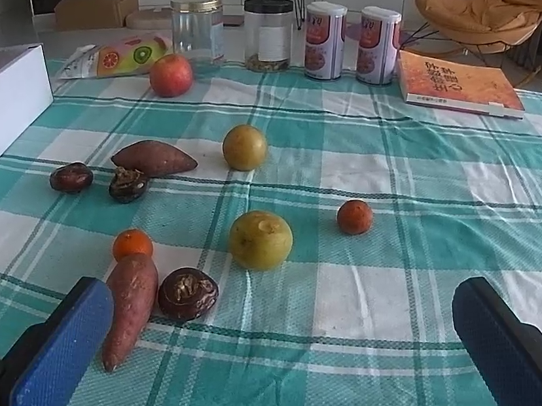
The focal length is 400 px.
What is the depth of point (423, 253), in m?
0.344
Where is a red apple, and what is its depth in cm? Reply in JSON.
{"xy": [171, 76], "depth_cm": 56.6}
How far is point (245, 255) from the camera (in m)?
0.307
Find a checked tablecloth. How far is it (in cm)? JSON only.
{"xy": [340, 369], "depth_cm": 25.2}
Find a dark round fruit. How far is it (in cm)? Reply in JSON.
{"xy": [188, 293], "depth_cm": 27.7}
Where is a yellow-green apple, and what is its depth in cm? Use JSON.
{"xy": [260, 239], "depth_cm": 30.3}
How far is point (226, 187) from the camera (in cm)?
41.2
